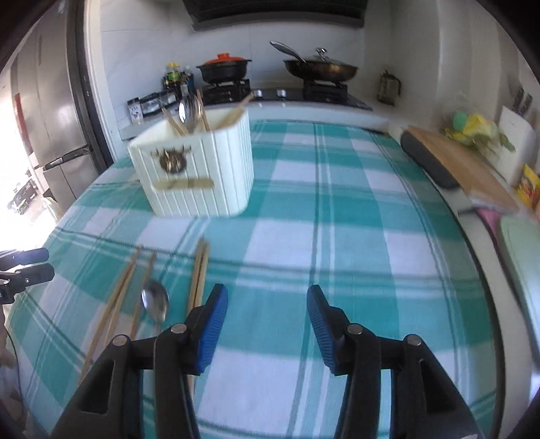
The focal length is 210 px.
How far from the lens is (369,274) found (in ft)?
0.701

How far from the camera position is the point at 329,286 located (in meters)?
0.208

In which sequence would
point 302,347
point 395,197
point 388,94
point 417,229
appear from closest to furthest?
point 302,347 → point 417,229 → point 395,197 → point 388,94

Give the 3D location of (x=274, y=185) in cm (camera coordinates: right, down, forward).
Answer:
(1.5, -8.0, 34.0)

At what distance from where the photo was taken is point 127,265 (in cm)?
23.6

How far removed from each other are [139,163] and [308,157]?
1.059 feet

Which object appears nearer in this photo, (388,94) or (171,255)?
(171,255)

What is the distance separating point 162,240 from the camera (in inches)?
10.44

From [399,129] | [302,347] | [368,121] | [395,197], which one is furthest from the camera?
[368,121]

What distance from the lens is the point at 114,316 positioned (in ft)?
0.597

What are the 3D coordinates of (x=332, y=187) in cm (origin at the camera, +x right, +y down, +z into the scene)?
(11.1, -7.8, 33.1)

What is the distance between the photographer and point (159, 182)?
0.822 ft

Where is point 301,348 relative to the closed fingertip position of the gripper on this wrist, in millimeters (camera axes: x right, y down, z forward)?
(31, 67, 36)

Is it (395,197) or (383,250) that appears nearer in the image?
(383,250)

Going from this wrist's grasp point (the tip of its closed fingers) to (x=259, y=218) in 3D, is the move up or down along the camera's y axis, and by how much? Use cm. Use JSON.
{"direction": "up", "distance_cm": 5.7}

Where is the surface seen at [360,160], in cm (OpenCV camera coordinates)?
(20.7, -15.9, 40.1)

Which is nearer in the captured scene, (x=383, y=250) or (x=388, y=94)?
(x=383, y=250)

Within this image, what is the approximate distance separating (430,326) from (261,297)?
19.3 centimetres

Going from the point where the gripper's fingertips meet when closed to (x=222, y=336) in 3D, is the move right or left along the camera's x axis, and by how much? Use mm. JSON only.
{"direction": "left", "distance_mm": 42}

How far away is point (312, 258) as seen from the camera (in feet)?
0.771

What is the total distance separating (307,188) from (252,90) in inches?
33.48

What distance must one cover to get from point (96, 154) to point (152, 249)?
31.22 inches

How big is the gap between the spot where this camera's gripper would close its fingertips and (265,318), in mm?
74

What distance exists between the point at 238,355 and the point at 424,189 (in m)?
0.433

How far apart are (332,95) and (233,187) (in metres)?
0.711

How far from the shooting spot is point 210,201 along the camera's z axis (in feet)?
0.887

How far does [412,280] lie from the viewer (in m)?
0.200
